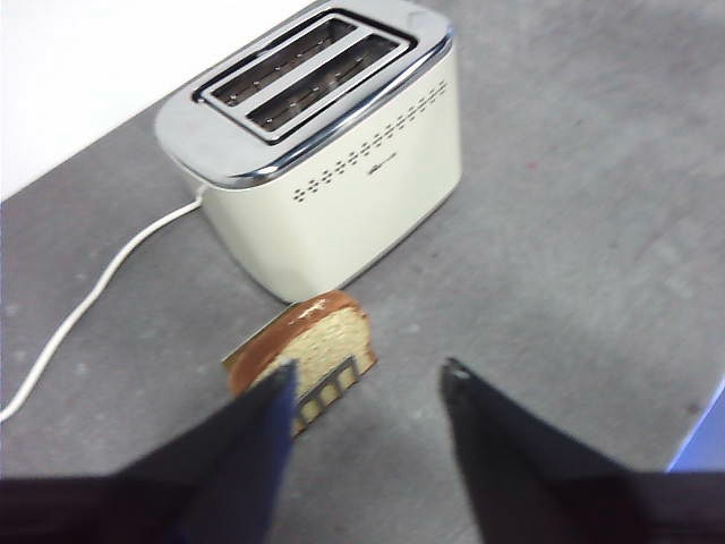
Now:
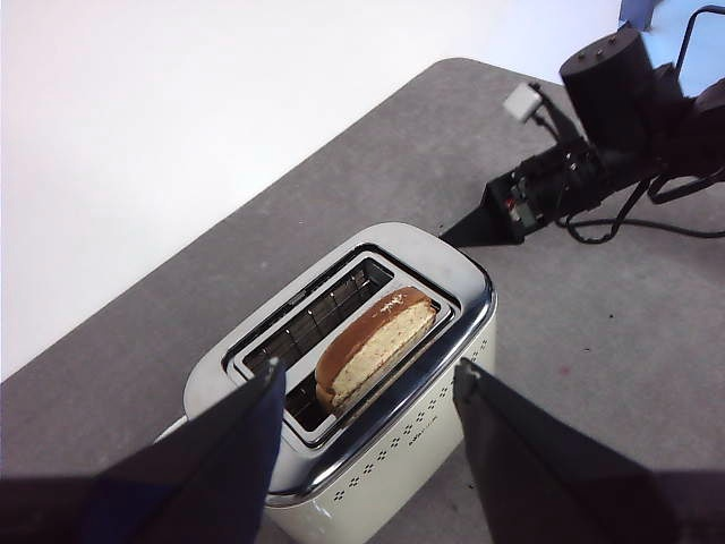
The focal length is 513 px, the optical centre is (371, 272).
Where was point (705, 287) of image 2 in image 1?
[673, 88]
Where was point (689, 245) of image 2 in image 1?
[661, 56]
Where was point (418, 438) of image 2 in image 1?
[378, 170]
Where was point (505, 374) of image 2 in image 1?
[472, 170]
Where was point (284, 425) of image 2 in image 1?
[246, 131]
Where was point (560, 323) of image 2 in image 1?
[530, 126]
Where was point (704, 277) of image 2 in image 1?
[673, 80]
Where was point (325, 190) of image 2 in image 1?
hidden
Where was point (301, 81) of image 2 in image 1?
out of view
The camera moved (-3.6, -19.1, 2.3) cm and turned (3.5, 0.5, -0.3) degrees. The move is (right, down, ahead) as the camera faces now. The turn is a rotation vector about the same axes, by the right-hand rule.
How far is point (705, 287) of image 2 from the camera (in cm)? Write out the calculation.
In image 1: (673, 88)
Lens distortion: small
With the camera's turn undone = (673, 88) rotated by (-3.5, -0.5, 0.3) degrees = (662, 125)
Parallax in y = 125 − 287 = -162 px
Pixels from centre = 125 − 272 = -147 px
Depth = (focal length × move down − pixels from centre × move ahead) ÷ parallax = (513 × (-19.1) − (-147) × 2.3) ÷ (-162) = (-9798.3 − (-338.1)) ÷ (-162) = -9460.2 ÷ (-162) = 58.4 cm
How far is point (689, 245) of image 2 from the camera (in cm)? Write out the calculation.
In image 1: (661, 56)
Lens distortion: small
With the camera's turn undone = (661, 56) rotated by (-3.5, -0.5, 0.3) degrees = (650, 94)
Parallax in y = 94 − 245 = -151 px
Pixels from centre = 94 − 272 = -178 px
Depth = (focal length × move down − pixels from centre × move ahead) ÷ parallax = (513 × (-19.1) − (-178) × 2.3) ÷ (-151) = (-9798.3 − (-409.4)) ÷ (-151) = -9388.9 ÷ (-151) = 62.2 cm
